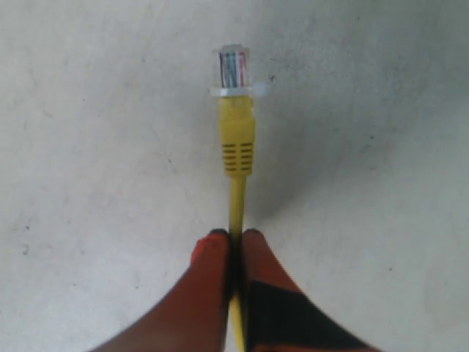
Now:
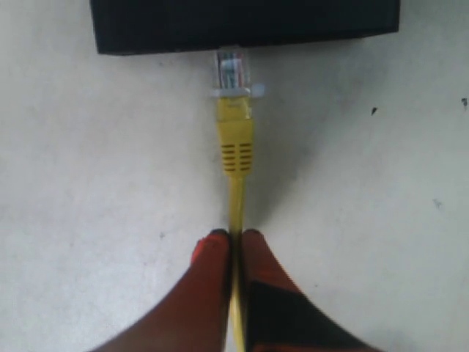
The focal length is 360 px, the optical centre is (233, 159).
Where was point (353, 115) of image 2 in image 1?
out of view
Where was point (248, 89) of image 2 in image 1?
moved
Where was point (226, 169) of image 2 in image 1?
moved
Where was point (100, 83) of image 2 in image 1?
out of view
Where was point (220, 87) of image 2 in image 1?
moved
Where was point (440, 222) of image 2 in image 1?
out of view
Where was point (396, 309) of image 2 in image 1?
[455, 172]
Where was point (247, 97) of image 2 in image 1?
moved
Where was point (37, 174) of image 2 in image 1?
out of view
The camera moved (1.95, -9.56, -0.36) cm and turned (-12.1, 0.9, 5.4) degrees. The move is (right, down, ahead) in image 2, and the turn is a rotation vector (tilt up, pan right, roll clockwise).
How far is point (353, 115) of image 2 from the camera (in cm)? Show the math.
Match in image 1: out of view, so can't triangulate
Depth by eye: about 13.0 cm
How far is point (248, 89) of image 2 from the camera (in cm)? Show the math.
Match in image 1: it moved, so can't triangulate
Depth by eye: about 10.7 cm
